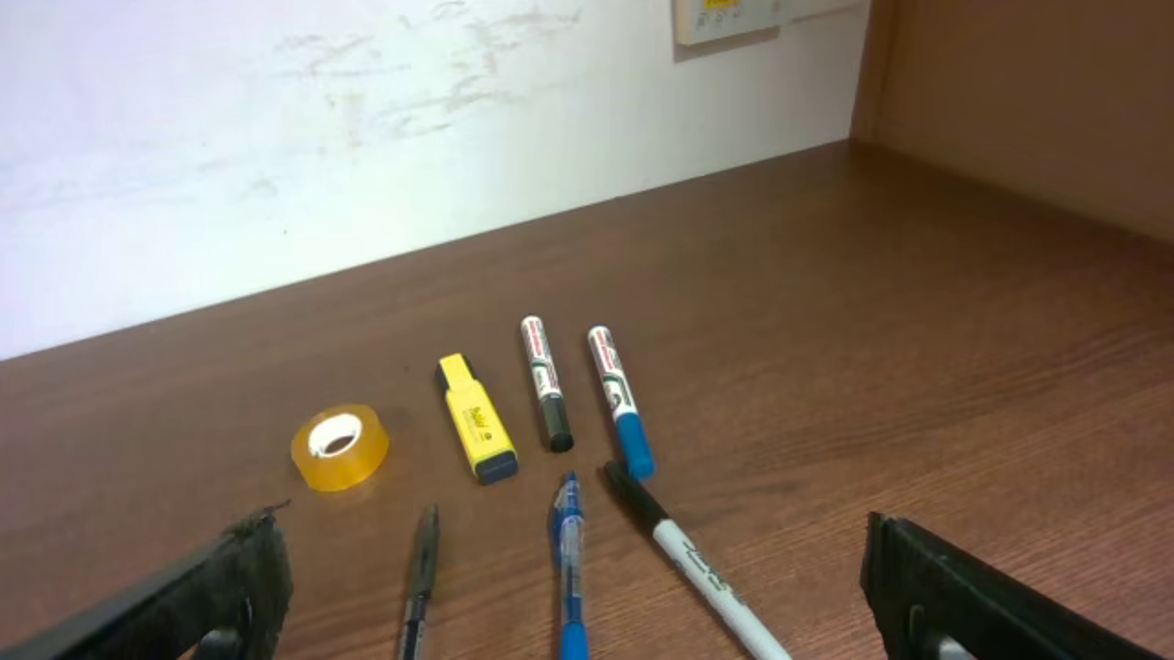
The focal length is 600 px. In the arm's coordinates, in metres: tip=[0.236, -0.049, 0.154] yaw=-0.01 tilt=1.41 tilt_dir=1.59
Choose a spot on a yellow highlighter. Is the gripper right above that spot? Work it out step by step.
Yellow highlighter: at (483, 433)
Spot straight below the gripper: below the picture
Error right in the picture ≈ -0.081 m
Error up in the picture ≈ 0.193 m
Picture right, in the arm's axes = (cos(yaw), sin(yaw)) = (cos(-0.01), sin(-0.01)) = (1.000, -0.010)
Picture up, in the arm's axes = (-sin(yaw), cos(yaw)) = (0.010, 1.000)
Move = error right × picture right + error up × picture up = -0.081 × (1.000, -0.010) + 0.193 × (0.010, 1.000) = (-0.079, 0.194) m
Target = tip + move = (0.236, -0.049) + (-0.079, 0.194) = (0.157, 0.145) m
Length of the move = √((-0.079)² + 0.194²) = 0.209 m
Lined up (within 0.02 m)? 0.209 ≥ 0.02, so no
